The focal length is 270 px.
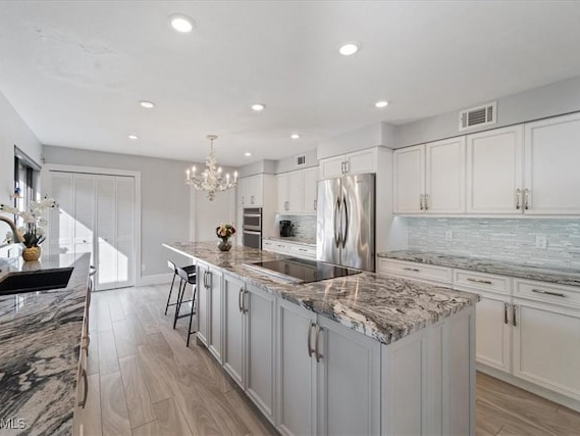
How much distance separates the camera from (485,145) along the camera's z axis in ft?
9.04

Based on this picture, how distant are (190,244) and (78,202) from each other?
246 cm

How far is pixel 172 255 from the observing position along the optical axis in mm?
5464

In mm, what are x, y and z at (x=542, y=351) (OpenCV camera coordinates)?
(1922, 1019, 2161)

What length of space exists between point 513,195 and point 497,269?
0.70 metres

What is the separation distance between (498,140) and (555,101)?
0.45 m

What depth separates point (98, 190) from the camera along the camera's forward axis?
474 centimetres

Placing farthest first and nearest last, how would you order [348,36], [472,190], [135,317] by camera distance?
1. [135,317]
2. [472,190]
3. [348,36]

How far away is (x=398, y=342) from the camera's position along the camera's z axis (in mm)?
1154

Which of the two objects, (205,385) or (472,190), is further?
(472,190)

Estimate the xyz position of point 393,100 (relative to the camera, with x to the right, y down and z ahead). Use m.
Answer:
(1.00, -1.13, 2.69)

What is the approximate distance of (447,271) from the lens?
2.68m

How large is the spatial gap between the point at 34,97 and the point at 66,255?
1.55m

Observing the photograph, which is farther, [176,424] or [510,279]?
[510,279]

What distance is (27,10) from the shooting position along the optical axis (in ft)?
4.79

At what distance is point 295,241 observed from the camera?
192 inches

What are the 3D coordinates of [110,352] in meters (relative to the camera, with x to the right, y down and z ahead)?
(-1.80, 1.35, 2.69)

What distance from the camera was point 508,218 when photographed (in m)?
2.61

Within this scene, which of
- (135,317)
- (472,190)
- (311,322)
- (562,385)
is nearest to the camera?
(311,322)

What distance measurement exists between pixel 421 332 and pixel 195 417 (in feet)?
5.38

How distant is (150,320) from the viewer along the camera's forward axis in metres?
3.51

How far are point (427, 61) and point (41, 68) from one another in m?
2.90

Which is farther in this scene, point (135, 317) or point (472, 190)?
point (135, 317)
